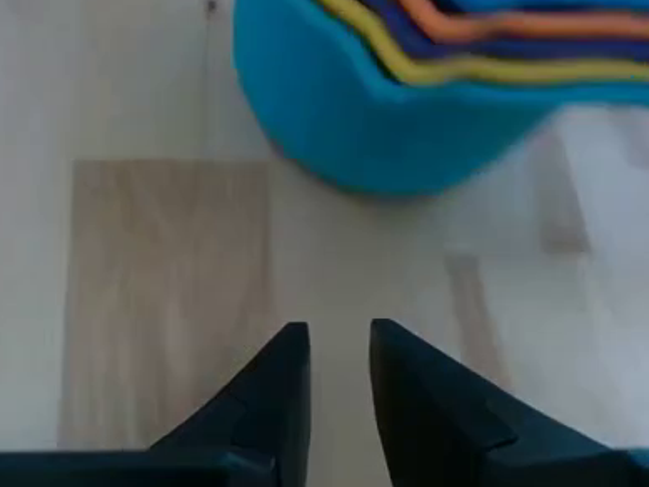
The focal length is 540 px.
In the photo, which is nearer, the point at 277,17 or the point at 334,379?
the point at 277,17

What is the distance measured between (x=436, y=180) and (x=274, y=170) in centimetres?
4.1

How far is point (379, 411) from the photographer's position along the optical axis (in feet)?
0.319

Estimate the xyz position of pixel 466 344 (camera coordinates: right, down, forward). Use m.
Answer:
(0.035, 0.025, 0.137)

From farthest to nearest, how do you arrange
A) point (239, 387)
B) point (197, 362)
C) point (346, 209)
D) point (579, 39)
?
point (346, 209)
point (197, 362)
point (579, 39)
point (239, 387)

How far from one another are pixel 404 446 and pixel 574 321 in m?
0.085

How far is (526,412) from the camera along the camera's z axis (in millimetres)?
69

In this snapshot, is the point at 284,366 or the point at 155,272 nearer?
the point at 284,366

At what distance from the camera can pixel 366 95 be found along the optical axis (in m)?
0.106

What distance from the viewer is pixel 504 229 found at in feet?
0.496

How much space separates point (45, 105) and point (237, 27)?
0.052m

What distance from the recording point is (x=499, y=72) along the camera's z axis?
98 millimetres

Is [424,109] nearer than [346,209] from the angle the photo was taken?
Yes

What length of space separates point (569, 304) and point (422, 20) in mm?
93

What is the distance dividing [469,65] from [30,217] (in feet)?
0.323

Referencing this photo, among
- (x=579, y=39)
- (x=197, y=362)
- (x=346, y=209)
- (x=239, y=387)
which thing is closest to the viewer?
(x=239, y=387)

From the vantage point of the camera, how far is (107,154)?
0.426 ft

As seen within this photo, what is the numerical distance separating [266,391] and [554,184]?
0.120 metres

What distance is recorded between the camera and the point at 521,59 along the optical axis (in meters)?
0.097

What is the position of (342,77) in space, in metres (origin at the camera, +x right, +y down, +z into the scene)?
(0.003, -0.032, 0.106)

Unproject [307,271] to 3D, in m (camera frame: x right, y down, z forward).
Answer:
(-0.004, 0.007, 0.133)

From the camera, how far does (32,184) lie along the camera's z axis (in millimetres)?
122

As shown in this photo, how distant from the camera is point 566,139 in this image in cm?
16.7
